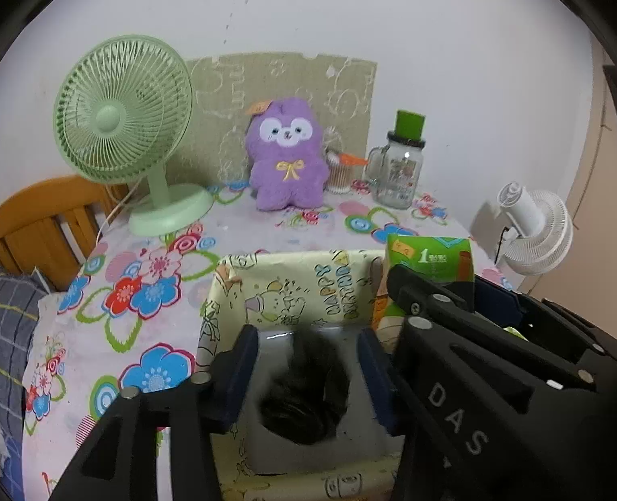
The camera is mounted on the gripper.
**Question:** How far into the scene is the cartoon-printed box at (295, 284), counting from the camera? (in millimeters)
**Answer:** The cartoon-printed box at (295, 284) has a depth from the camera of 186 millimeters.

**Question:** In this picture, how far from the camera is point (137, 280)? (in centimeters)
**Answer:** The range from the camera to point (137, 280) is 27.5 centimeters.

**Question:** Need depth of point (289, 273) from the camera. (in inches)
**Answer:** Point (289, 273) appears at a camera distance of 7.0 inches.

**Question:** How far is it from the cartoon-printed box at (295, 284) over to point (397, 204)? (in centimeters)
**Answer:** The 3D distance between the cartoon-printed box at (295, 284) and point (397, 204) comes to 33.2 centimeters.

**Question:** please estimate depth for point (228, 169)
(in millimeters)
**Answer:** Seen from the camera, point (228, 169) lies at a depth of 497 millimeters.

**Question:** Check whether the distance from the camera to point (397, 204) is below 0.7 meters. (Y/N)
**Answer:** Y.

